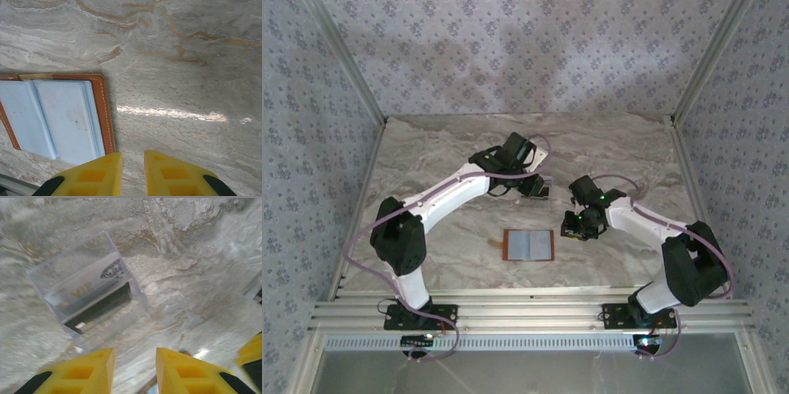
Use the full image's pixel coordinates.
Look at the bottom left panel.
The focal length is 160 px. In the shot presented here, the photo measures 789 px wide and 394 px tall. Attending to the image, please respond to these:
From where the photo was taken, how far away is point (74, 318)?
0.607ft

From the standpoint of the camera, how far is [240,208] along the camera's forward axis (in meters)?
0.296

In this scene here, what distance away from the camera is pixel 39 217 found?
247 millimetres

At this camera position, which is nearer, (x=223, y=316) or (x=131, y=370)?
(x=131, y=370)

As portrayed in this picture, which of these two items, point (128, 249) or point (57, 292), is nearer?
point (57, 292)

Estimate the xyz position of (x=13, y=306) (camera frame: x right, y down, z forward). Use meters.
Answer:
(-0.169, 0.014, 0.226)

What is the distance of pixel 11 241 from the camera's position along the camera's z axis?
0.779 feet

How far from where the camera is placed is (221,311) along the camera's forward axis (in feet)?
0.864

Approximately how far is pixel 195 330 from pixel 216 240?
16.4cm

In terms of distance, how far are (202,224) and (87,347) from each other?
0.280 metres

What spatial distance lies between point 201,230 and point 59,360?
0.309 meters

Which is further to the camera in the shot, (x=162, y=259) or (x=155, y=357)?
(x=162, y=259)

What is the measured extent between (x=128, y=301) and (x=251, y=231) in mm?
264

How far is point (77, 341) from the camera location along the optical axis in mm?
230

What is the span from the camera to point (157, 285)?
25.6cm

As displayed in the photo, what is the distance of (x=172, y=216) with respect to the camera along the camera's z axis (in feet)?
0.907

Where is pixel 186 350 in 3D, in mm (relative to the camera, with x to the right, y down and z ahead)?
(83, 85, 247)

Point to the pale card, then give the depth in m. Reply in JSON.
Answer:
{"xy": [79, 277], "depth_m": 0.181}

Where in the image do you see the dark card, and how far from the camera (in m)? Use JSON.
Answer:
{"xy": [102, 306], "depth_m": 0.202}
